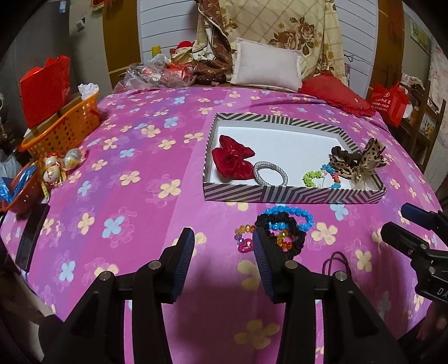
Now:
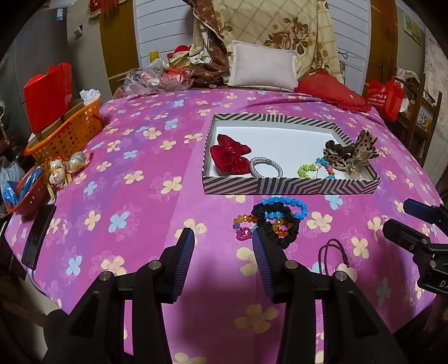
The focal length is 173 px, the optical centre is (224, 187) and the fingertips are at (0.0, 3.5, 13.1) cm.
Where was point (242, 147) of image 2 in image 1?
[245, 150]
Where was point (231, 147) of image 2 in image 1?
[234, 150]
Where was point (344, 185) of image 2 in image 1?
[350, 195]
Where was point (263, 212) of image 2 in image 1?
[267, 223]
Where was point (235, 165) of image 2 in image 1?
[238, 170]
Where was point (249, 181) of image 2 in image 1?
[253, 188]
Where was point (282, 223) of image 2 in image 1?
[287, 235]
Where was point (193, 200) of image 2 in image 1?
[192, 207]
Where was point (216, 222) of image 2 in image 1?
[216, 231]
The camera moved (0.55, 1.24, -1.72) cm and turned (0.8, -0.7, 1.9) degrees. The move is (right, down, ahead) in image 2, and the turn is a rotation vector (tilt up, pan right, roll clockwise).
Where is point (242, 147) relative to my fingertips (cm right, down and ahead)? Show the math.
Same point in image 1: (245, 150)
Lens distortion: small
Corrected for the turn = (245, 150) rotated by (-0.8, 0.7, -1.9) degrees = (246, 152)
Disparity in y = 152 − 147 = 5 px, too small to triangulate
Depth by eye ≈ 32.1 cm
Right of the camera ≈ 3.5 cm
Down from the camera ≈ -7.6 cm
From the fingertips = (right, down, depth) − fingertips = (3.5, -7.6, 32.1) − (0.0, 3.5, 13.1) = (3.5, -11.1, 19.0) cm
If I closed now, would that point be between the fingertips? no
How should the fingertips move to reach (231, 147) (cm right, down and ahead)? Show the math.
Same point in image 1: (234, 150)
Lens distortion: small
Corrected for the turn = (234, 150) rotated by (-0.8, 0.7, -1.9) degrees = (235, 152)
Disparity in y = 152 − 147 = 5 px, too small to triangulate
Depth by eye ≈ 31.2 cm
Right of the camera ≈ 1.3 cm
Down from the camera ≈ -7.4 cm
From the fingertips = (right, down, depth) − fingertips = (1.3, -7.4, 31.2) − (0.0, 3.5, 13.1) = (1.3, -10.9, 18.1) cm
If I closed now, would that point be between the fingertips? no
